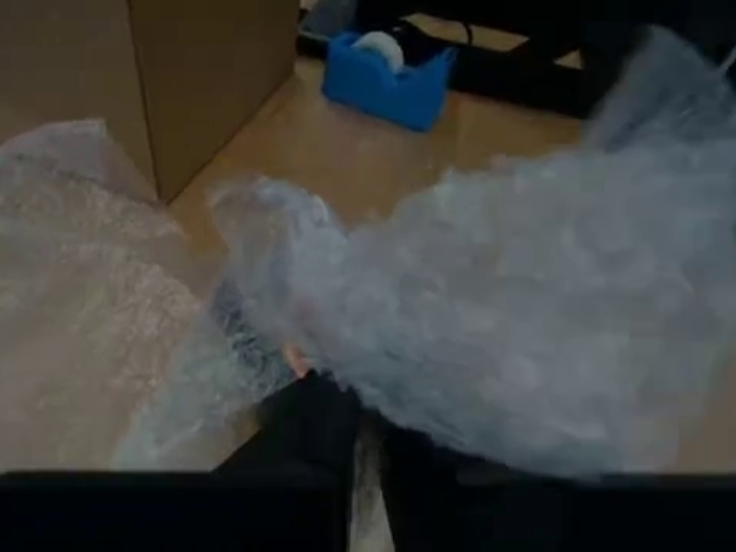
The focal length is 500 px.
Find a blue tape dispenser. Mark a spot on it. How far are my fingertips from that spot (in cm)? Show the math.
Where the fingertips would meet: at (358, 366), depth: about 11.0 cm
Blue tape dispenser: at (388, 65), depth: about 47.0 cm
Forward = object depth - fingertip depth = 47.0 - 11.0 = 36.0 cm
Right of the fingertips: about 6.3 cm
Down from the fingertips: about -21.9 cm
Total distance = sqrt(forward^2 + right^2 + down^2) = sqrt(36.0^2 + 6.3^2 + (-21.9)^2) = 42.6 cm
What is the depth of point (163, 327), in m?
0.311
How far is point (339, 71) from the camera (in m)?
0.483
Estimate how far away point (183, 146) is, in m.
0.372
